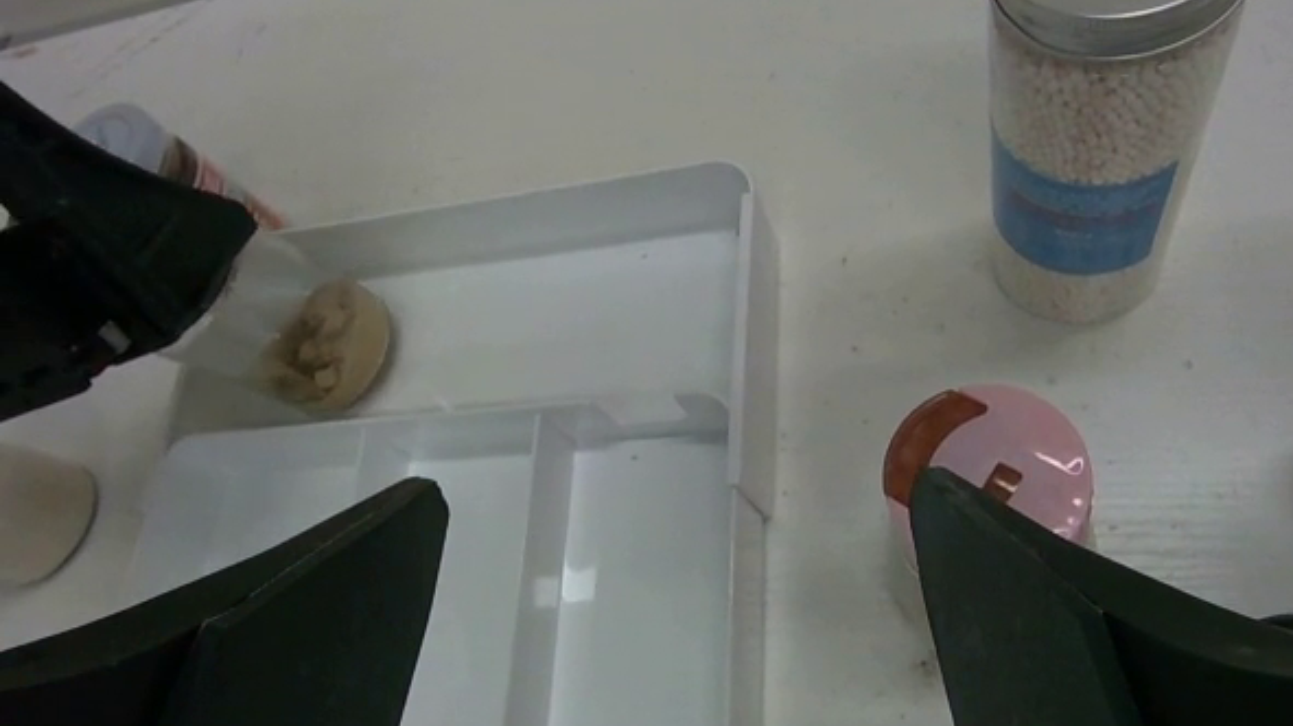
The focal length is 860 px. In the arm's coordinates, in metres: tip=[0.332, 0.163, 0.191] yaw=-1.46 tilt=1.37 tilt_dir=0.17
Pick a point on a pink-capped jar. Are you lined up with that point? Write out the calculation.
Pink-capped jar: at (994, 434)
Spot straight below the gripper: (851, 658)
Error right in the picture ≈ 0.056 m
Error up in the picture ≈ 0.029 m
Picture right, in the arm's axes = (cos(yaw), sin(yaw)) = (cos(-1.46), sin(-1.46)) = (0.111, -0.994)
Picture up, in the arm's axes = (-sin(yaw), cos(yaw)) = (0.994, 0.111)
Move = error right × picture right + error up × picture up = 0.056 × (0.111, -0.994) + 0.029 × (0.994, 0.111) = (0.035, -0.052) m
Target = tip + move = (0.332, 0.163) + (0.035, -0.052) = (0.367, 0.111) m
Length of the move = √(0.035² + (-0.052)²) = 0.063 m
Lined up (within 0.02 m)? 0.063 ≥ 0.02, so no
